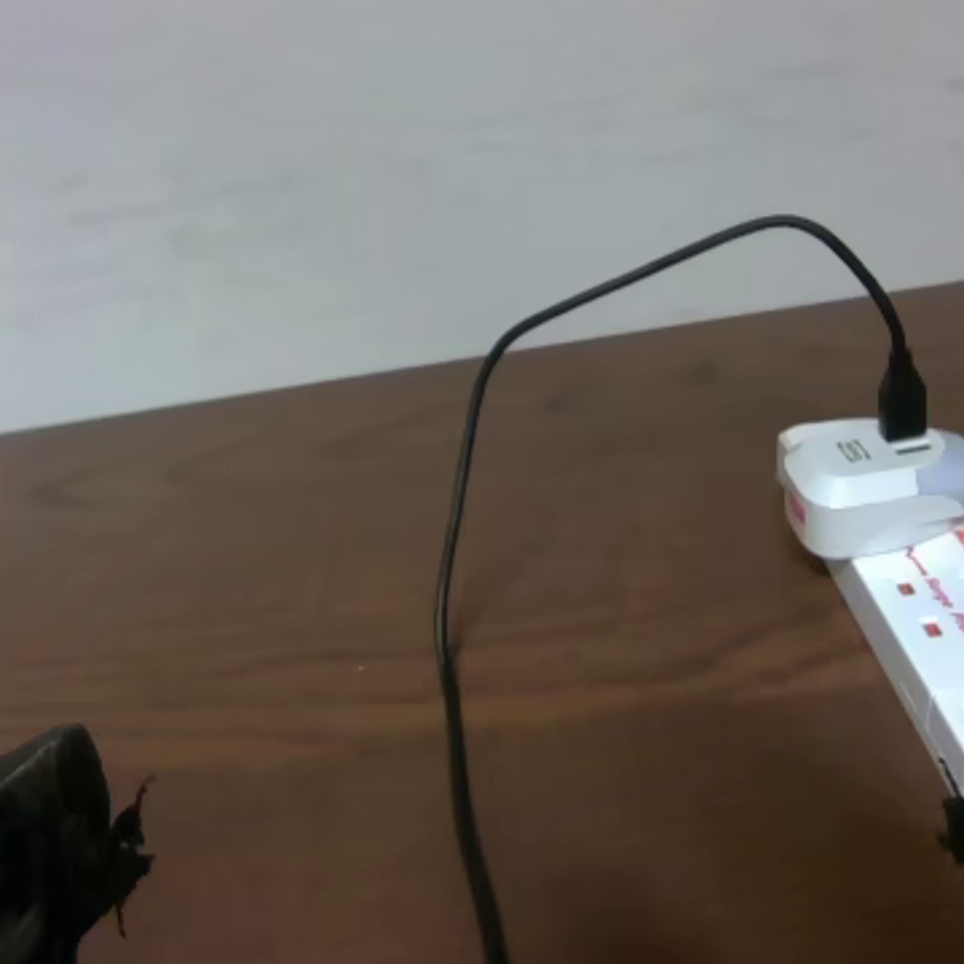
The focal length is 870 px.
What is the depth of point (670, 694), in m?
0.320
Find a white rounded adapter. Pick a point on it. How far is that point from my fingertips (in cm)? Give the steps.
Where the fingertips would meet: pixel (520, 796), depth ≈ 9.5 cm
White rounded adapter: pixel (879, 494), depth ≈ 32.1 cm
Forward = object depth - fingertip depth = 32.1 - 9.5 = 22.6 cm
Right of the fingertips ≈ 13.3 cm
Down from the fingertips ≈ -2.9 cm
Straight-line distance = √(forward² + right² + down²) = √(22.6² + 13.3² + (-2.9)²) = 26.4 cm
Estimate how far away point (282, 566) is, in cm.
43.5
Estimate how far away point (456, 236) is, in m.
0.584
